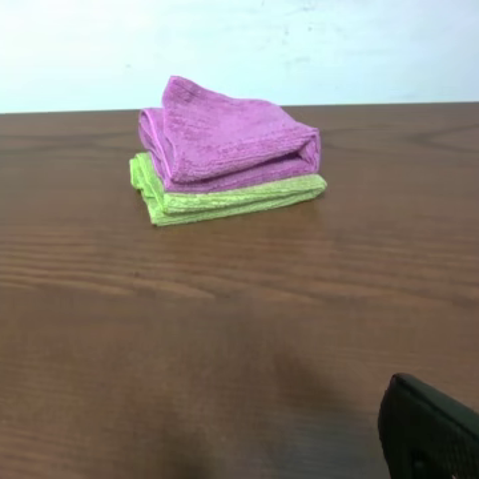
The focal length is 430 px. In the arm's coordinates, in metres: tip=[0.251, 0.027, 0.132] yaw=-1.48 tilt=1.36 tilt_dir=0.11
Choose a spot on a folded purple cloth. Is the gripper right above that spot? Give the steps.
Folded purple cloth: at (230, 133)
Going straight down, the gripper lands: below the image
Error right in the image ≈ 0.036 m
Error up in the image ≈ 0.301 m
Image right, in the arm's axes = (cos(yaw), sin(yaw)) = (cos(-1.48), sin(-1.48)) = (0.091, -0.996)
Image up, in the arm's axes = (-sin(yaw), cos(yaw)) = (0.996, 0.091)
Move = error right * image right + error up * image up = 0.036 * (0.091, -0.996) + 0.301 * (0.996, 0.091) = (0.303, -0.008) m
Goal = tip + move = (0.251, 0.027) + (0.303, -0.008) = (0.554, 0.019) m
Distance to move = sqrt(0.303^2 + (-0.008)^2) = 0.303 m
Lined up (within 0.02 m)? 0.303 >= 0.02, so no
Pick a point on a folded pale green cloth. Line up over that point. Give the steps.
Folded pale green cloth: at (230, 201)
Going straight down, the gripper lands: below the image
Error right in the image ≈ 0.033 m
Error up in the image ≈ 0.264 m
Image right, in the arm's axes = (cos(yaw), sin(yaw)) = (cos(-1.48), sin(-1.48)) = (0.091, -0.996)
Image up, in the arm's axes = (-sin(yaw), cos(yaw)) = (0.996, 0.091)
Move = error right * image right + error up * image up = 0.033 * (0.091, -0.996) + 0.264 * (0.996, 0.091) = (0.266, -0.009) m
Goal = tip + move = (0.251, 0.027) + (0.266, -0.009) = (0.517, 0.018) m
Distance to move = sqrt(0.266^2 + (-0.009)^2) = 0.266 m
Lined up to begin with (within 0.02 m)? 0.266 >= 0.02, so no
